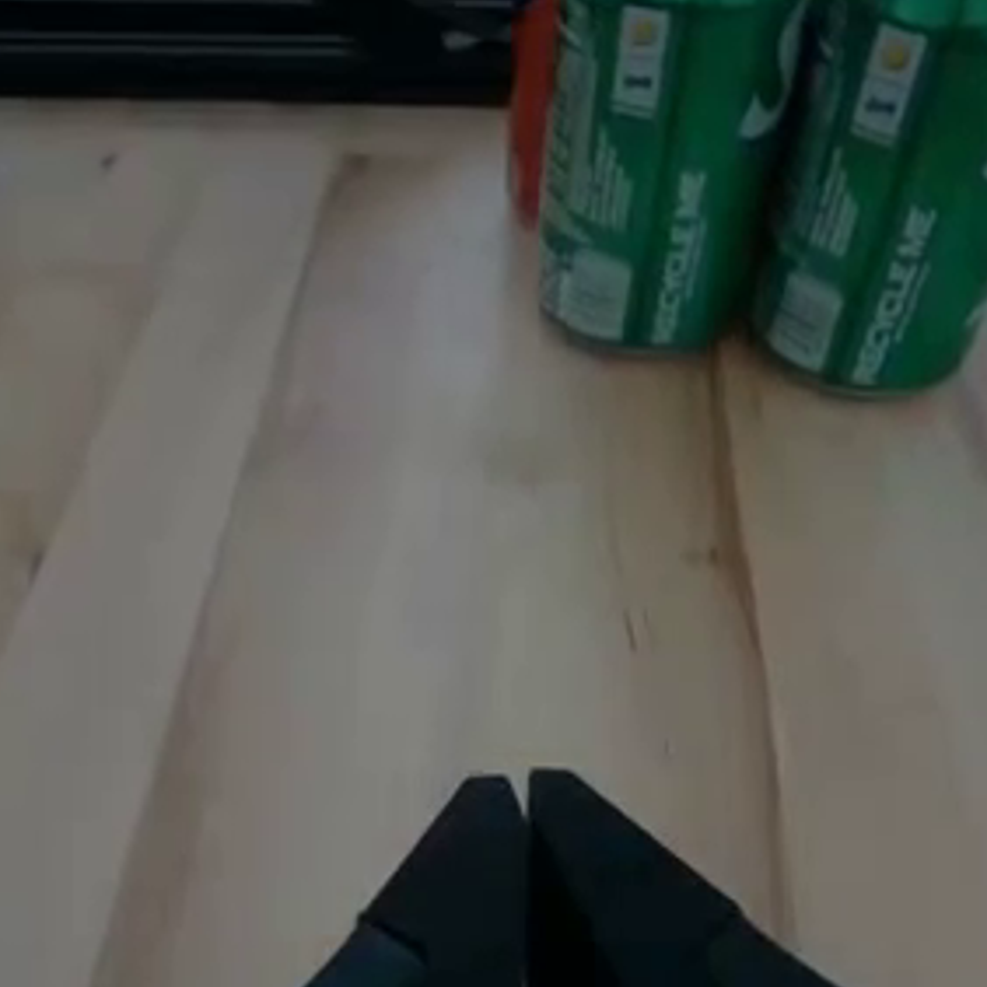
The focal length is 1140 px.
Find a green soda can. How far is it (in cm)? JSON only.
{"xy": [677, 57], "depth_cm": 28.0}
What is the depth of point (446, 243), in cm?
40.1
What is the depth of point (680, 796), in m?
0.248
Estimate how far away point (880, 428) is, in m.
0.328
